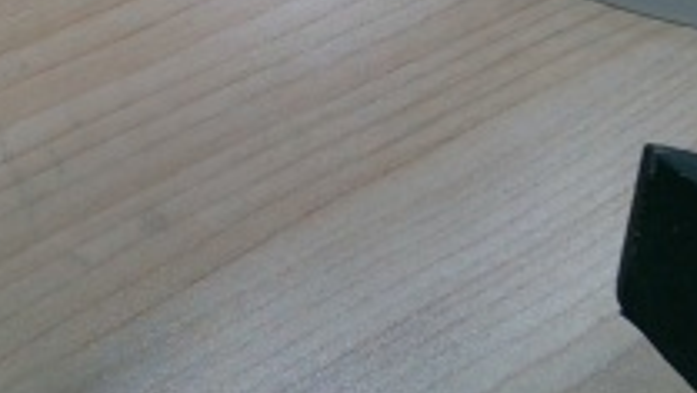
- Along the viewing direction, how far away is the point at 48,1? Roughly is fine. Don't use digits.
- seventeen centimetres
- Estimate how far from the lens the point at 61,234 is. Roughly is fine. Don't use digits.
- fourteen centimetres
- Find the depth of the point at 611,11. Roughly is fine. Don't use digits.
- eighteen centimetres
- Which of the point at 185,164 and the point at 195,21 is at the front, depth-wise?
- the point at 185,164
- Distance from the point at 611,11 to the point at 61,234? Roughly is fine. Don't use digits.
- fourteen centimetres
